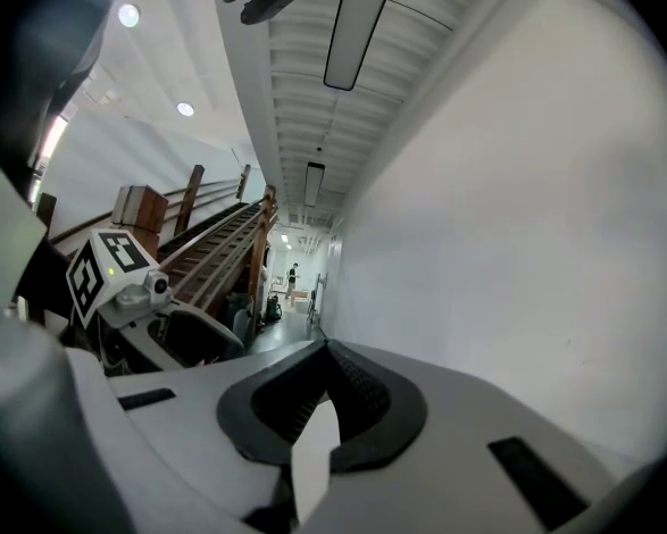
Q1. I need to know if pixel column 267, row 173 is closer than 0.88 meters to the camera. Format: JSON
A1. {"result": false}

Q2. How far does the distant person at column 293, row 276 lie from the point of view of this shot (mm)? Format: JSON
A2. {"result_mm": 4148}

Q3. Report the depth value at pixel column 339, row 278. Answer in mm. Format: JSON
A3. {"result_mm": 2656}

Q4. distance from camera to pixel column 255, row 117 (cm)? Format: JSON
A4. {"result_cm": 113.9}

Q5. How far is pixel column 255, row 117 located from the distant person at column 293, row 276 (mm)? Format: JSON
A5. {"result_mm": 3404}

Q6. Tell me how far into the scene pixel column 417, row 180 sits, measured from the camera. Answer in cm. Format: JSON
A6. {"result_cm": 93.1}

